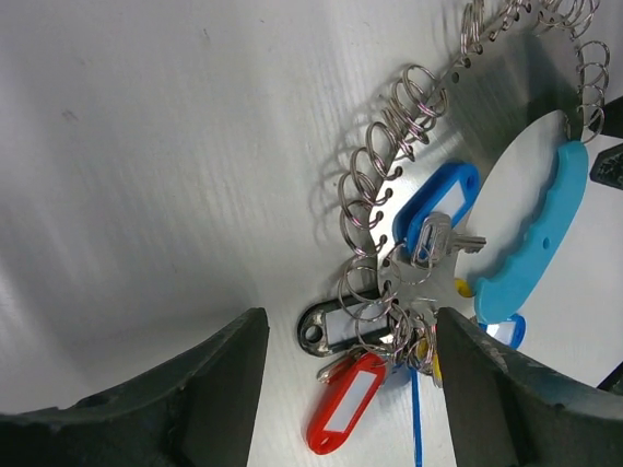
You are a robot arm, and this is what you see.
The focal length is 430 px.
Would lifting the silver key near 438,241 straight up in the picture leave it on the left side of the image?
[A] yes
[B] no
Answer:
[B]
Cropping away the lower part of the picture bit by bit, which of the red tag near 345,399 or the silver key near 438,241 is the last to remain?
[A] the silver key
[B] the red tag
Answer:
[A]
